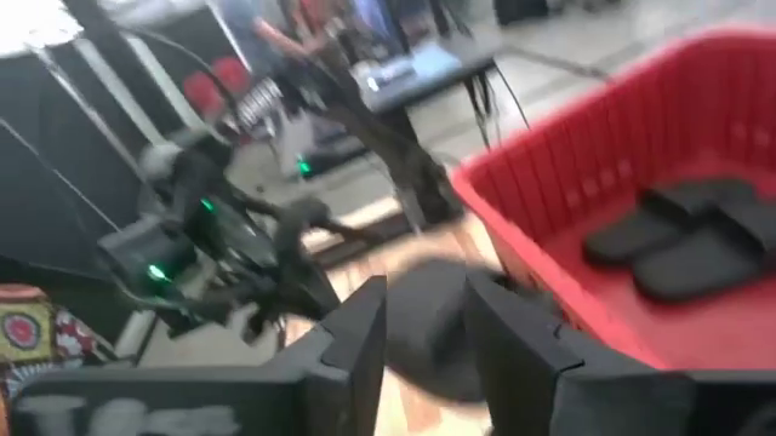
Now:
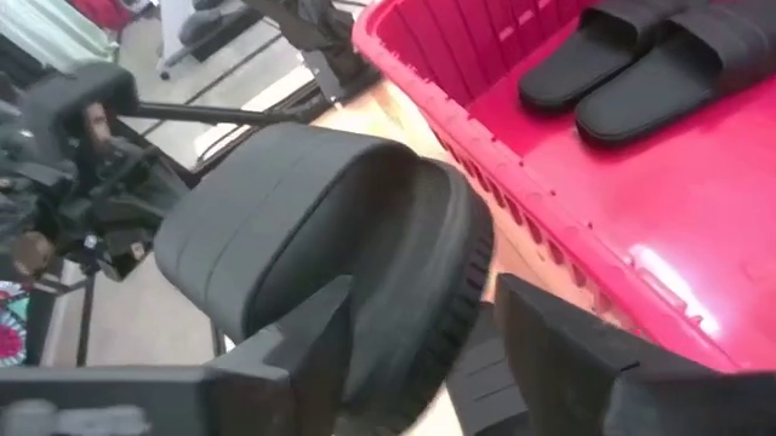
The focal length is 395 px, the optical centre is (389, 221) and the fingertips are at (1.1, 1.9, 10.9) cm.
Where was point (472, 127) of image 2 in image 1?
[549, 264]
